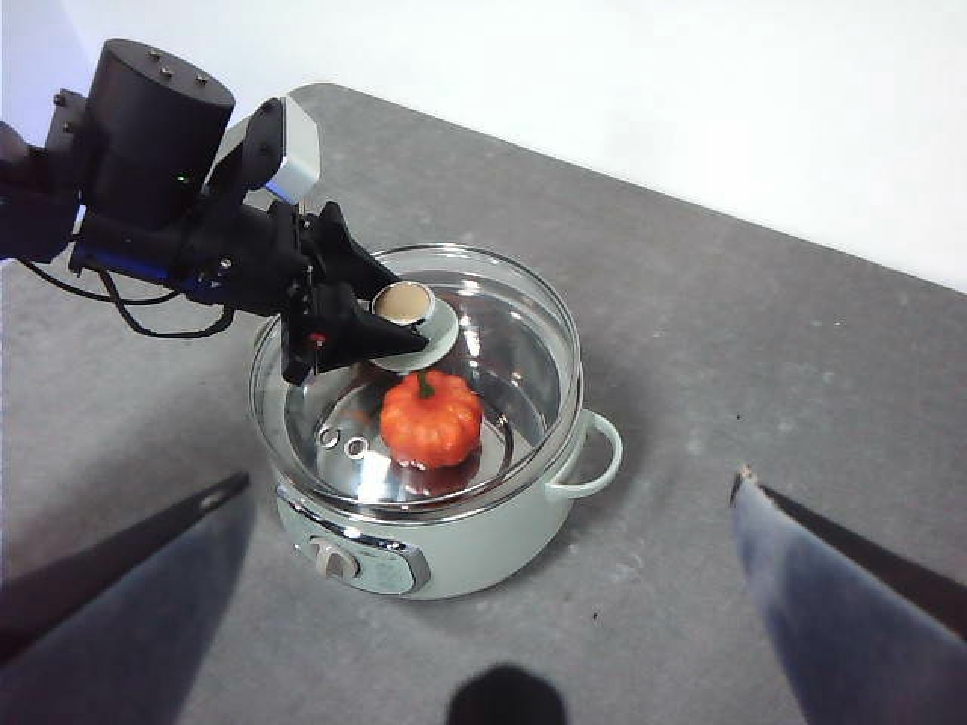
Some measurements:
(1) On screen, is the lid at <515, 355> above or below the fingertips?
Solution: above
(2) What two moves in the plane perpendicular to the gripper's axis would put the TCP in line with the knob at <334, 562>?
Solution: left: 108 millimetres and down: 223 millimetres
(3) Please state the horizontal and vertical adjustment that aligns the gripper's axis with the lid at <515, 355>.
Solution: right: 18 millimetres and down: 130 millimetres
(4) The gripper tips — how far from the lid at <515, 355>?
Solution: 436 millimetres
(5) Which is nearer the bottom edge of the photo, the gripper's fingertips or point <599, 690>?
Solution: point <599, 690>
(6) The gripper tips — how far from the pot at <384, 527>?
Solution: 317 millimetres
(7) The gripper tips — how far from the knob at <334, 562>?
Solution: 363 millimetres
